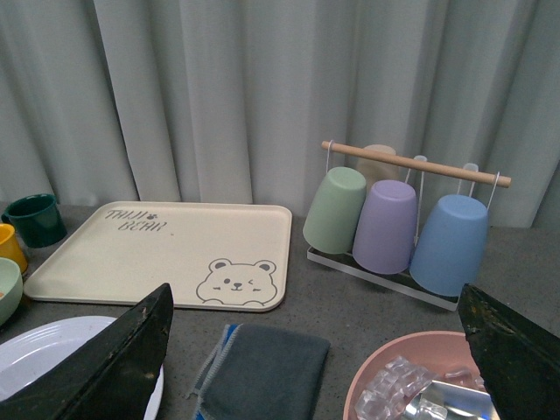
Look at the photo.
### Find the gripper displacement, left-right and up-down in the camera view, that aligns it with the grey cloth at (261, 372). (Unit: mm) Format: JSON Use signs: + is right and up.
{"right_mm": -29, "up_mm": -264}

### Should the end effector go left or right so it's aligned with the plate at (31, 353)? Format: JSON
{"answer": "left"}

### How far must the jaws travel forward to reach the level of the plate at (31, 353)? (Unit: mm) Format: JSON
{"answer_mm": 191}

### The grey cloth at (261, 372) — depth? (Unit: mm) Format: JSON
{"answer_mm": 372}

